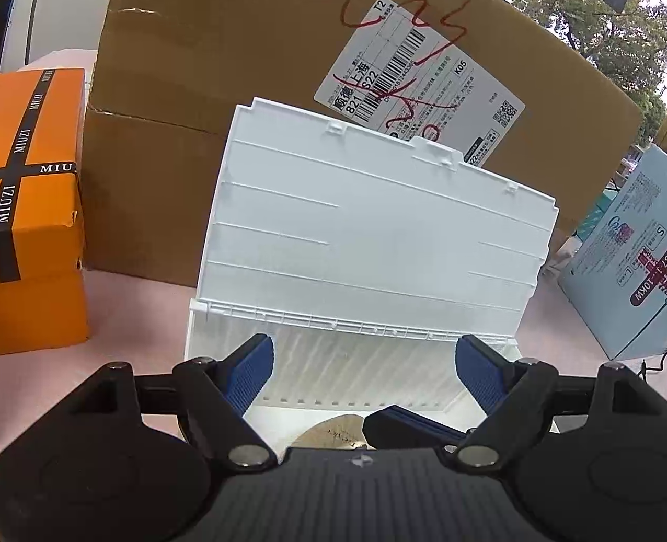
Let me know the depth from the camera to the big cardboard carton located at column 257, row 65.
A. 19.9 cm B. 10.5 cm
A

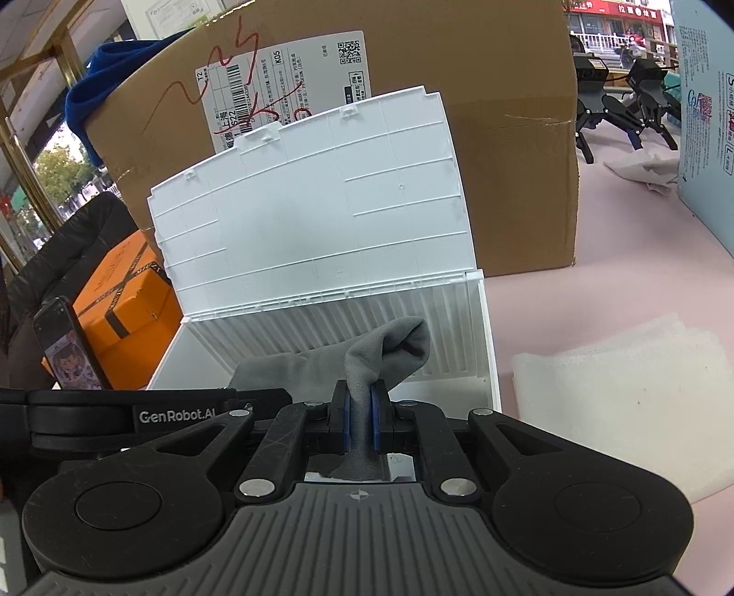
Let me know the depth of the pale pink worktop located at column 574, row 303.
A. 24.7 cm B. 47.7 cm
A

